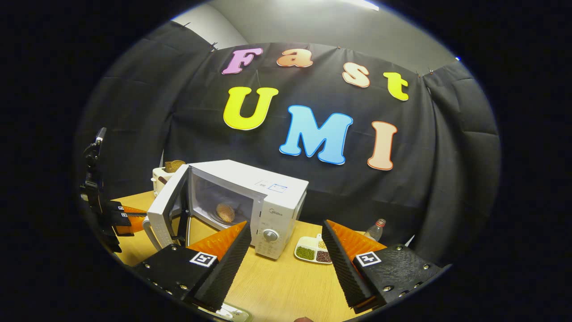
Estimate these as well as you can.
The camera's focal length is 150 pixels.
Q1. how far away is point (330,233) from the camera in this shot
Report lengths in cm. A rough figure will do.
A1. 12 cm

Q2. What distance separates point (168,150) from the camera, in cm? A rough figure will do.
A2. 79 cm

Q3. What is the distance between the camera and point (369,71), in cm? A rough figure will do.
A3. 60 cm

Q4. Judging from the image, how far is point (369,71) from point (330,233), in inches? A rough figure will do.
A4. 40 in

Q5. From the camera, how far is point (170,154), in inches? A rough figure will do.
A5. 31 in

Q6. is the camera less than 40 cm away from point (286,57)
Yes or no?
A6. no

